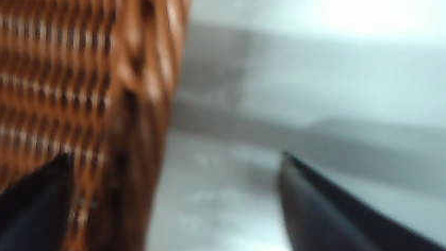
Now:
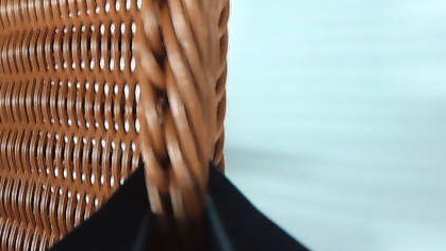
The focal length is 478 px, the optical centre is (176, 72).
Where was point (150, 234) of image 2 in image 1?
on the gripper
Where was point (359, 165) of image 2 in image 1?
out of view
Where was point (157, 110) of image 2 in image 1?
moved
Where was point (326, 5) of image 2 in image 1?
out of view
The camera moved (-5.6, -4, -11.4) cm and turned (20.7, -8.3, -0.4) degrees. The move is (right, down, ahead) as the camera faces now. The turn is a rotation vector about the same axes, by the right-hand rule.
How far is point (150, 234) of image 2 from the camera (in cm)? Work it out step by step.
Match in image 1: it moves with the camera, so can't triangulate
Depth by eye ≈ 9.7 cm
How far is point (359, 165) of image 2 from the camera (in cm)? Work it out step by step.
Match in image 1: out of view, so can't triangulate
Depth by eye ≈ 28.6 cm
